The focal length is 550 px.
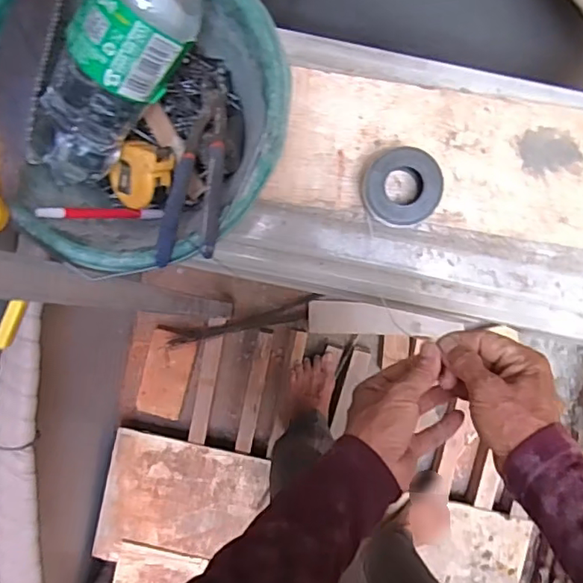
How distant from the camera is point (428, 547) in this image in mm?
1167

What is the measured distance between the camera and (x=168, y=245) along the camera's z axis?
1.537 ft

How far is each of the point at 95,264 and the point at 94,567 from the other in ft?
3.35

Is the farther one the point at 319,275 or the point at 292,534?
the point at 319,275

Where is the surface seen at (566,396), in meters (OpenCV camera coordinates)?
(0.610, 0.233, 1.226)

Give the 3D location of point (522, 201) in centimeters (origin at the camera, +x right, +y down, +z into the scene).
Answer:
(26.7, -10.3, 64.5)

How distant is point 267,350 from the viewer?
117.7 centimetres

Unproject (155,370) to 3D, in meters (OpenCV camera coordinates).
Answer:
(-0.294, 0.171, 1.181)

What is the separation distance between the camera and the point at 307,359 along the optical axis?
3.858 feet

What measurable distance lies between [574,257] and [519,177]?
0.396ft

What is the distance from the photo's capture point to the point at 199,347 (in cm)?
119.6

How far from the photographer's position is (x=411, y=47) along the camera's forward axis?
3.448 ft

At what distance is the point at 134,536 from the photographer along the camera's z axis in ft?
3.84

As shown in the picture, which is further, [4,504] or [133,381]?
[133,381]

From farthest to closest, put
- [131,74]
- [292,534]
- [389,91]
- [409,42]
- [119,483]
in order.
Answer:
[119,483] → [409,42] → [389,91] → [131,74] → [292,534]

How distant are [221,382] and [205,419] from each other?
98 millimetres

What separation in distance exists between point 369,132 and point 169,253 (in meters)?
0.30

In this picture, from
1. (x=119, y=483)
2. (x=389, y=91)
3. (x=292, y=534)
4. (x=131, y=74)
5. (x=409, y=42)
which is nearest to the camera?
(x=292, y=534)

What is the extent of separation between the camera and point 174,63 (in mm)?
459

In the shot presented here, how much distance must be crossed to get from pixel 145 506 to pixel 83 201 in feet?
2.69

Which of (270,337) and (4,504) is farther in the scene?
(270,337)

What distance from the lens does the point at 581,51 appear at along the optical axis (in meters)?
0.96

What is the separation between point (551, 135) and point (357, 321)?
63.8 cm
